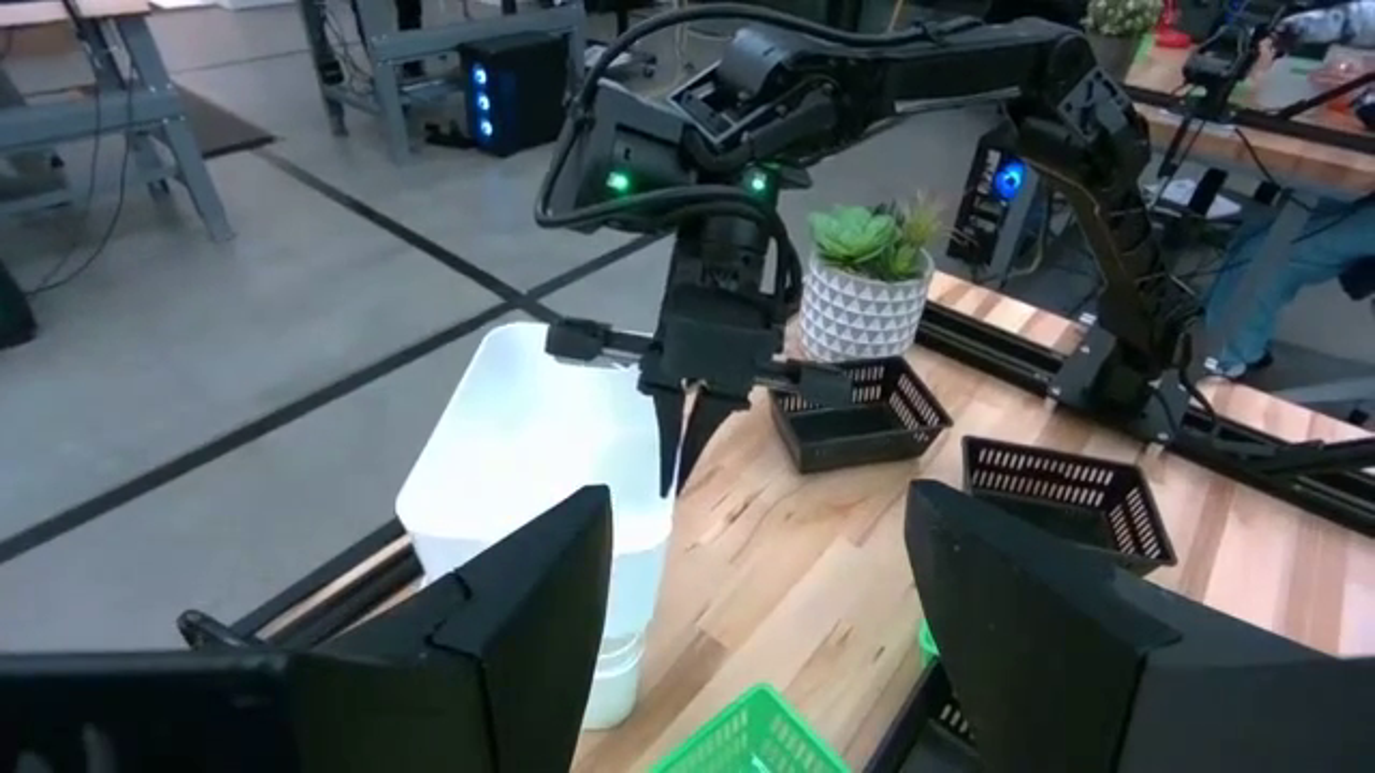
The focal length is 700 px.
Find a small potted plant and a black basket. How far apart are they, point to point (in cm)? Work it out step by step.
Small potted plant: at (871, 267), depth ≈ 72.6 cm
Black basket: at (886, 428), depth ≈ 71.1 cm
Offset in the image plane ≈ 16.8 cm
Depth offset = 72.6 - 71.1 = 1.5 cm
Distance = √(offset in the image plane² + depth offset²) = √(16.8² + 1.5²) = 16.9 cm
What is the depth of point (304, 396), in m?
2.03
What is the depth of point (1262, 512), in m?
0.65
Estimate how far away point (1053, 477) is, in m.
0.63
